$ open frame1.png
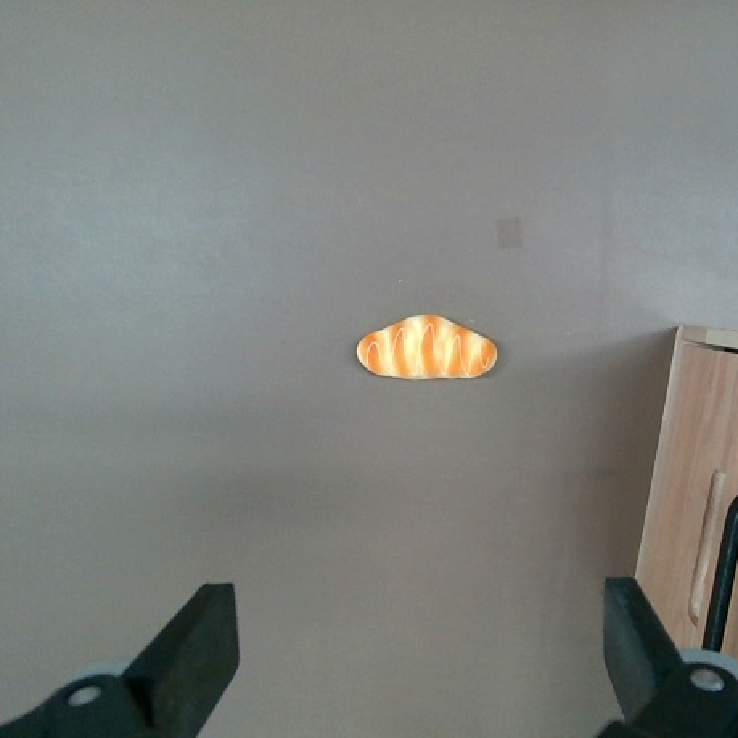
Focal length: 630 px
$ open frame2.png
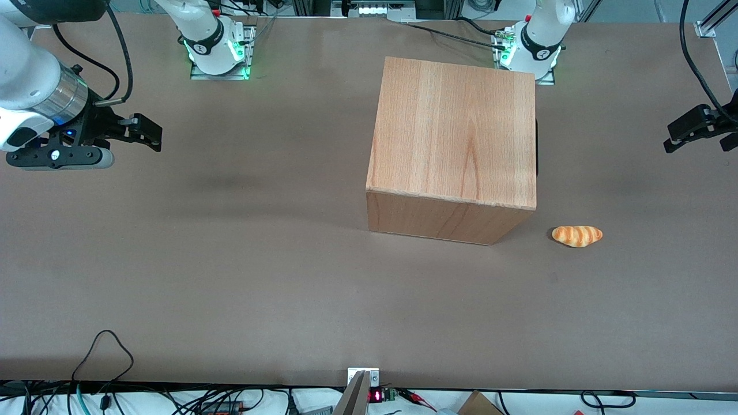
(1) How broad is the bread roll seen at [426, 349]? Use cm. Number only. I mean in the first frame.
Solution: 6.2
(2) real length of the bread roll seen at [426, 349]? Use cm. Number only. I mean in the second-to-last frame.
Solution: 13.5
